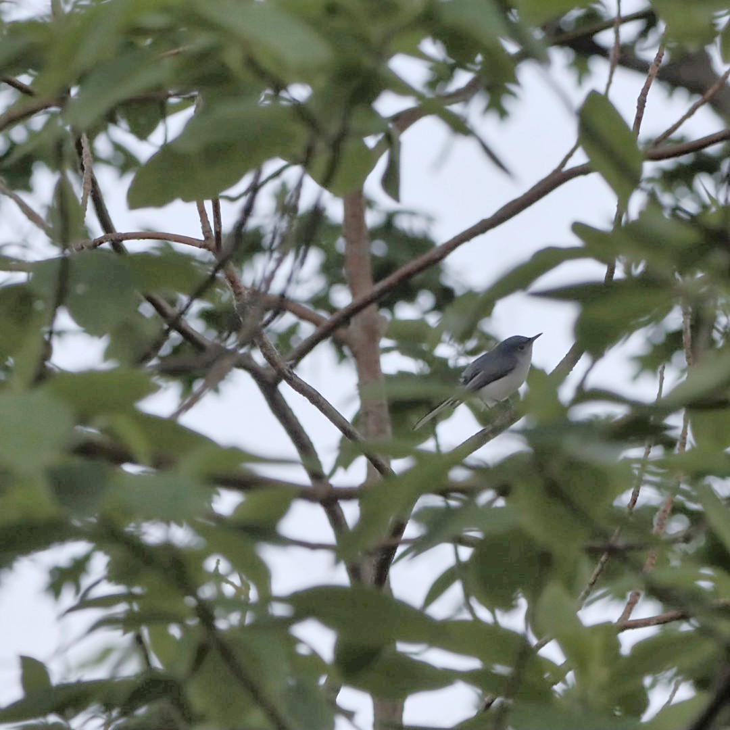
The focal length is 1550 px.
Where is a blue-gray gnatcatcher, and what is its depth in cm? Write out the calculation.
Position in the image: (492, 374)
Opposite edges: (414, 430), (540, 334)
Apparent size = √((540 − 414)² + (430 − 334)²) = 158 px
True size ≈ 10.5 cm
Distance from the camera = focal length × true size / apparent size = 1550 × 10.5 / 158 = 103.0 cm
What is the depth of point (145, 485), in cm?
37.0
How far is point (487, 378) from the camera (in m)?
1.02
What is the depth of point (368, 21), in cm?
39.6
